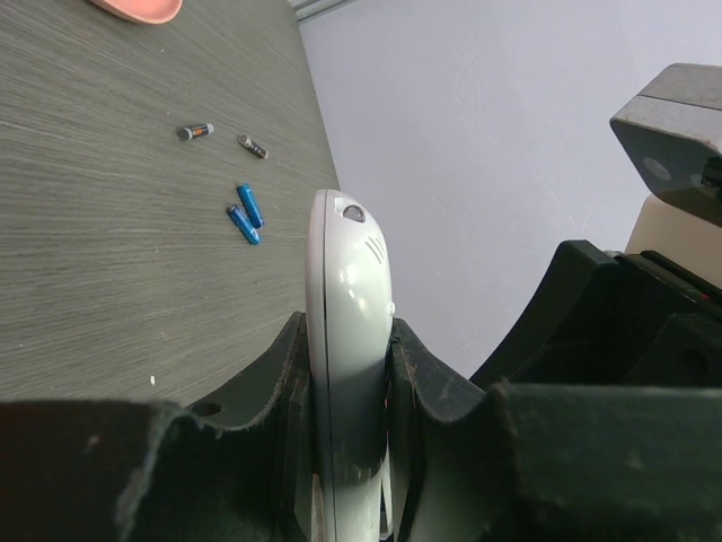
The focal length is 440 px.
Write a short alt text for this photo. A dark gripper holds a long, smooth object near a wood-grain surface with batteries on it.
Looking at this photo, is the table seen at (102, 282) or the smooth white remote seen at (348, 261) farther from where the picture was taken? the table
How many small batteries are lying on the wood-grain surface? Four batteries
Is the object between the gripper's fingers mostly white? Yes, it is
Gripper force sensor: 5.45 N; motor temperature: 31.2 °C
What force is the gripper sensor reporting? The gripper force sensor reports 5.45 N.
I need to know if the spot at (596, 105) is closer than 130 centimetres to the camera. yes
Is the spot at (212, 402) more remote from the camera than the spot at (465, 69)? no
